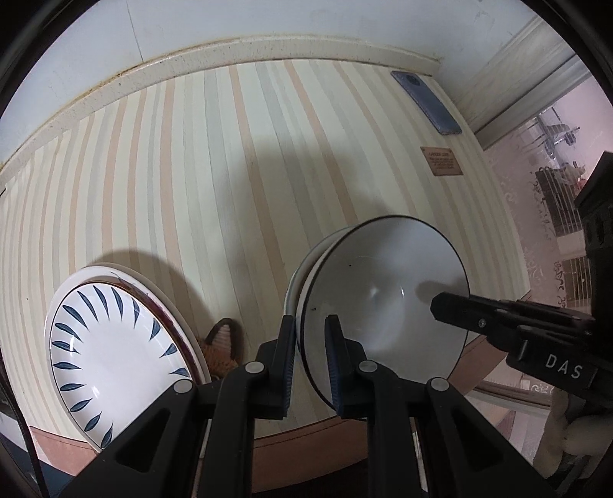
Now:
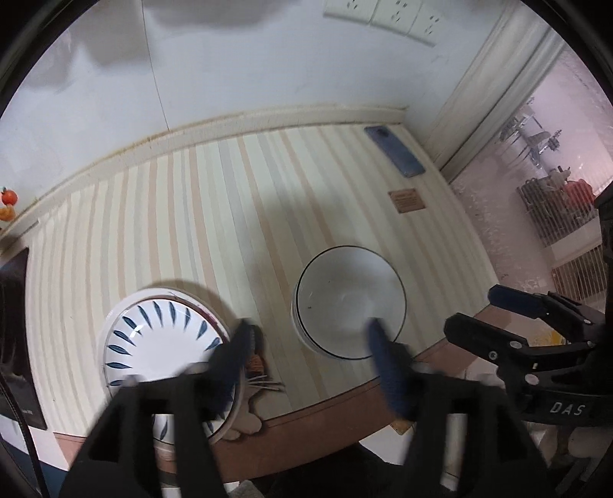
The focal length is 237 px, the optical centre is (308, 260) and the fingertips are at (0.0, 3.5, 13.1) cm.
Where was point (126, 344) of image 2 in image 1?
[73, 339]
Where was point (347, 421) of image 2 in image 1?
[350, 441]
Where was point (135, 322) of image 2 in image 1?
[79, 312]
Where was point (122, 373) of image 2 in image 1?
[74, 375]
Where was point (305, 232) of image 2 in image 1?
[311, 187]
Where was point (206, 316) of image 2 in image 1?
[158, 311]
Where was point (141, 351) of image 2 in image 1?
[90, 351]
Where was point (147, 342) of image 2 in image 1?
[96, 340]
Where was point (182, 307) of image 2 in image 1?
[127, 296]
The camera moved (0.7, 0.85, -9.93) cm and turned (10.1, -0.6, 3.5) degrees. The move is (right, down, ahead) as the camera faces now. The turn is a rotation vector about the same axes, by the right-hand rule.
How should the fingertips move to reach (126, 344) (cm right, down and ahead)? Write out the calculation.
In image 1: (73, 339)
Lens distortion: too large to triangulate
Depth by eye ≈ 21.3 cm
Right of the camera ≈ -22.5 cm
Down from the camera ≈ 10.3 cm
Offset = (right, down, depth) - fingertips = (-22.5, 10.3, 21.3) - (0.0, 3.5, 13.1) = (-22.5, 6.8, 8.2) cm
Between the fingers? no
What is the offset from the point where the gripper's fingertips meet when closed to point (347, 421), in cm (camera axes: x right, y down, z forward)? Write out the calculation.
In image 1: (350, 441)
Lens distortion: too large to triangulate
Depth by eye ≈ 25.2 cm
Right of the camera ≈ 5.0 cm
Down from the camera ≈ 20.8 cm
Offset = (right, down, depth) - fingertips = (5.0, 20.8, 25.2) - (0.0, 3.5, 13.1) = (5.0, 17.3, 12.1) cm
Between the fingers? no
